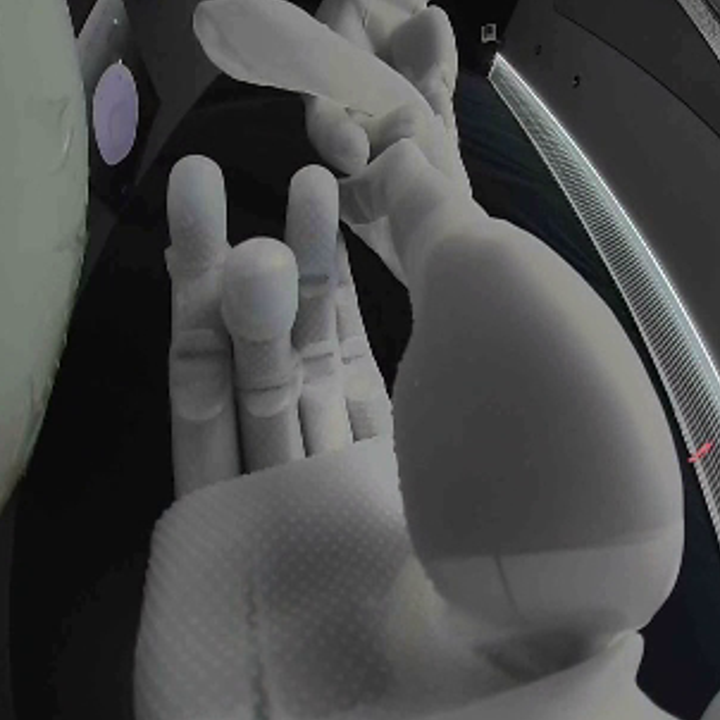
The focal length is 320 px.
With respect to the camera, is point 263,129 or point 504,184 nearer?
point 263,129

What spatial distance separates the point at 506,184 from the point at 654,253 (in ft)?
2.30

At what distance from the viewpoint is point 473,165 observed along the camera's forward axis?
1.20 m

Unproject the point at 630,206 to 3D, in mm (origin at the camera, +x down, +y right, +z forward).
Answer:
(-504, 1179, 997)

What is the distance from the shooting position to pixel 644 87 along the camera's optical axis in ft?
2.70

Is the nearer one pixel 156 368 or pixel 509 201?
pixel 156 368

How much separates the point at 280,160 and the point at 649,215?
57.22 inches

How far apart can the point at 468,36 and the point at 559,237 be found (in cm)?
171.0

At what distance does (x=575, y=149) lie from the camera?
4.148 ft

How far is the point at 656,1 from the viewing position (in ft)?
2.09

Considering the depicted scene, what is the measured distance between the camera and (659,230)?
875 millimetres

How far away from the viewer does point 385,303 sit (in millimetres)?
765

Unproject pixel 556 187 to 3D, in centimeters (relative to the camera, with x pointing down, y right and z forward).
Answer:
(-71.3, 103.3, 136.5)

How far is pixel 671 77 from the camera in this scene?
2.263 ft

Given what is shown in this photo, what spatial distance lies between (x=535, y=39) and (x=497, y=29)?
441 millimetres

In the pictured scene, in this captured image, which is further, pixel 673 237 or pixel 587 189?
pixel 587 189

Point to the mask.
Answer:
(292, 53)

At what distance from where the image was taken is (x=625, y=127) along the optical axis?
96.4 centimetres
